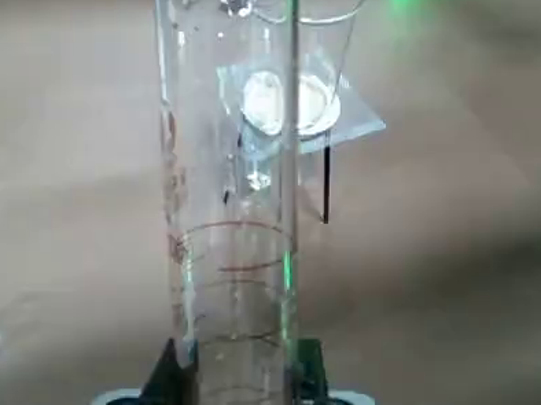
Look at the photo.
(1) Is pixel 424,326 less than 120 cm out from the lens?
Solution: Yes
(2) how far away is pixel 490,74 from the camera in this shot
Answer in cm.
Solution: Depth: 77.5 cm.
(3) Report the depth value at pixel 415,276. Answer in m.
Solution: Pixel 415,276 sits about 0.548 m away.
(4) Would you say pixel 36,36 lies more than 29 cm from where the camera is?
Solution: Yes
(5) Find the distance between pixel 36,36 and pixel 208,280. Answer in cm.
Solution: It's about 72.1 cm.
